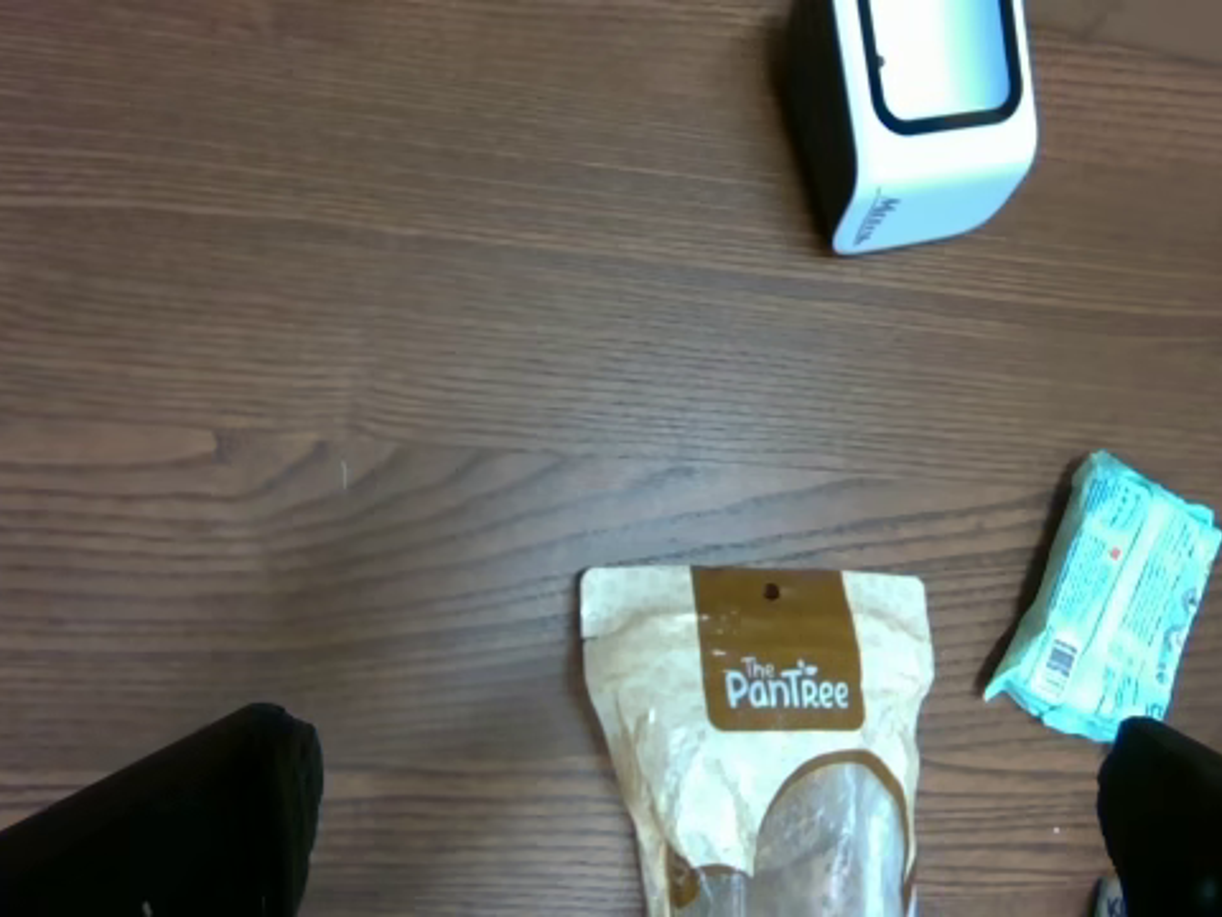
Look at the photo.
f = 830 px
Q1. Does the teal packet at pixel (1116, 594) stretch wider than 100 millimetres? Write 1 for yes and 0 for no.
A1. 0

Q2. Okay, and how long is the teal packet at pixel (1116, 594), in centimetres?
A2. Lengthwise, the teal packet at pixel (1116, 594) comes in at around 12.0 centimetres.

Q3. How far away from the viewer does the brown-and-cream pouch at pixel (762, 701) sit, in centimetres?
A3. From the lens, the brown-and-cream pouch at pixel (762, 701) is about 31.0 centimetres away.

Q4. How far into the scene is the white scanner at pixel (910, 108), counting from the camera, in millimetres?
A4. The white scanner at pixel (910, 108) has a depth from the camera of 333 millimetres.

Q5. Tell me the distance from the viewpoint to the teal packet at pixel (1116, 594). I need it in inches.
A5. From the viewpoint of this photo, the teal packet at pixel (1116, 594) is 14.4 inches away.

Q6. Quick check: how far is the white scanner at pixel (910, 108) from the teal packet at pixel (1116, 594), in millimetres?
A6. Going straight from the white scanner at pixel (910, 108) to the teal packet at pixel (1116, 594) covers 227 millimetres.

